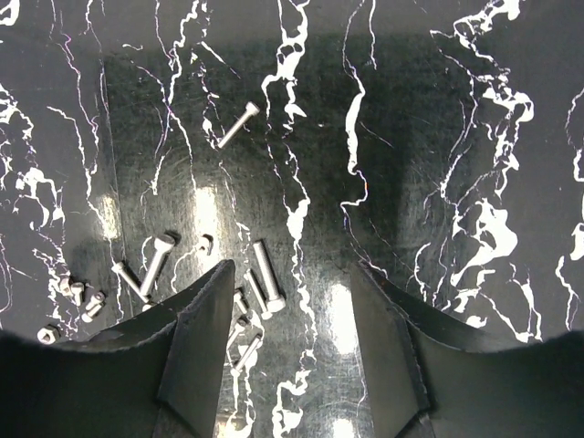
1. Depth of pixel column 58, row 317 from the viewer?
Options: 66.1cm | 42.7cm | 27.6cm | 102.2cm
27.6cm
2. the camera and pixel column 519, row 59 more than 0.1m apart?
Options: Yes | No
Yes
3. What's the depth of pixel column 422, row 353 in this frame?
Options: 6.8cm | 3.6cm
6.8cm
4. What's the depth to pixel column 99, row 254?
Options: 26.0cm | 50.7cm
26.0cm
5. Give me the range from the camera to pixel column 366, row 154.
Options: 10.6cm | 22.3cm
22.3cm
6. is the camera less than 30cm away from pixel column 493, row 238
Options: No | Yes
Yes
